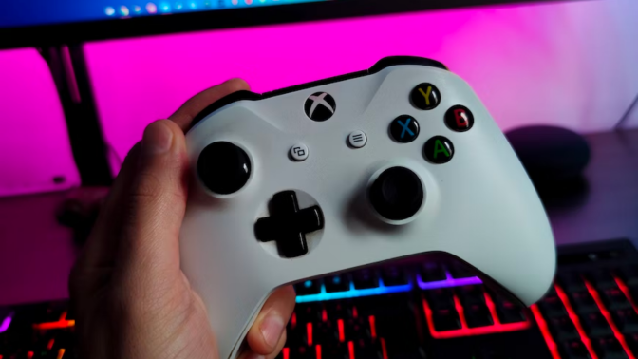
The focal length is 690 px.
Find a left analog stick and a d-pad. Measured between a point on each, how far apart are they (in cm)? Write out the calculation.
Left analog stick: at (223, 167), depth: about 24.8 cm
D-pad: at (289, 224), depth: about 25.0 cm
Difference in the image plane: about 3.1 cm
Depth difference = 25.0 - 24.8 = 0.2 cm
Distance = sqrt(difference in the image plane^2 + depth difference^2) = sqrt(3.1^2 + 0.2^2) = 3.1 cm
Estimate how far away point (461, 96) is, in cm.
26.0
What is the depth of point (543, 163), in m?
0.358
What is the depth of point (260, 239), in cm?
25.2
